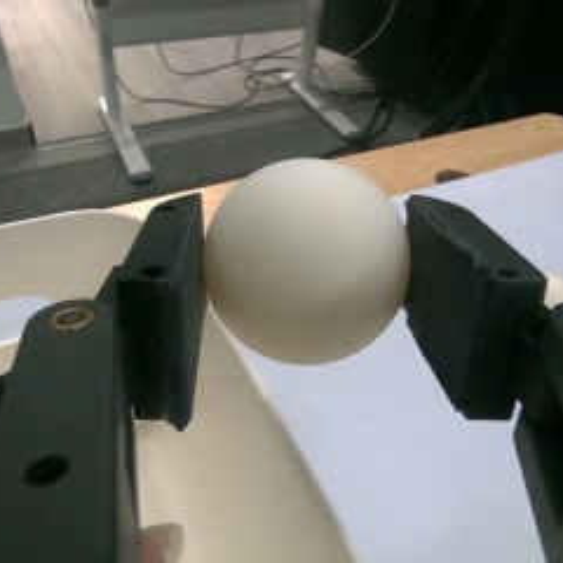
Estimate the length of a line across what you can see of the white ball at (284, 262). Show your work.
True size ≈ 4.3 cm
Endpoints: (207, 262), (409, 262)
Apparent size = 409 - 207 = 202 px
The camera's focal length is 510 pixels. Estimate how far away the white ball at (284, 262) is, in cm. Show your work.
Depth = focal length * true size / apparent size = 510 * 4.3 / 202 = 10.9 cm
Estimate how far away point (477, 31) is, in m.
1.617
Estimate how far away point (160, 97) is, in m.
2.044
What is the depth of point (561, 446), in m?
0.075
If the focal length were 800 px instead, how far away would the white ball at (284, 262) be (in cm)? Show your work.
Depth = focal length * true size / apparent size = 800 * 4.3 / 202 = 17.0 cm
